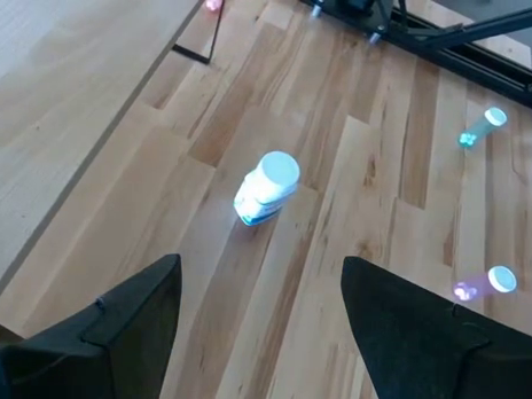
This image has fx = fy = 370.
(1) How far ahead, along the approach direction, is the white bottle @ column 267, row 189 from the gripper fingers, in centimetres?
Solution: About 23.6 centimetres, forward only.
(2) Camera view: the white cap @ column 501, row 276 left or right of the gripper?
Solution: The white cap @ column 501, row 276? right.
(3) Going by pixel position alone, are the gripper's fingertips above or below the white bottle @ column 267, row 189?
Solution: The gripper's fingertips appear below the white bottle @ column 267, row 189 in the photo.
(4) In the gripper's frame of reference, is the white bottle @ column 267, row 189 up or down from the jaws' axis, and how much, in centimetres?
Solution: Move the gripper 4.5 centimetres down.
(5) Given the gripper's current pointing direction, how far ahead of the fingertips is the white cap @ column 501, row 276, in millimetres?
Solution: 239 millimetres from the fingertips.
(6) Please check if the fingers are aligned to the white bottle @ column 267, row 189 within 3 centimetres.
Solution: nope
